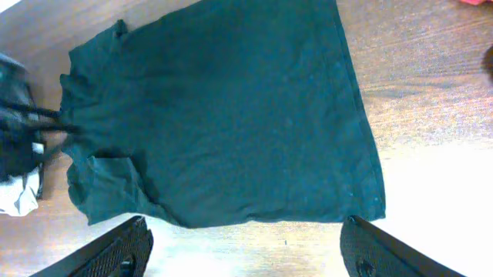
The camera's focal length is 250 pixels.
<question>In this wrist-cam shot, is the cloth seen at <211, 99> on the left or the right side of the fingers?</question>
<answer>Left</answer>
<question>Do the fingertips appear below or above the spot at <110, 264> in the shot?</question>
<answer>Above</answer>
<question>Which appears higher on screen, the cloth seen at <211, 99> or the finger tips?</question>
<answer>The cloth seen at <211, 99></answer>
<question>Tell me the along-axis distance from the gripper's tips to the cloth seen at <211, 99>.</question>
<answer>319 millimetres</answer>
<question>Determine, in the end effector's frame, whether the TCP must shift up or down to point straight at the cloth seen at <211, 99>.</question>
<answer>Down</answer>
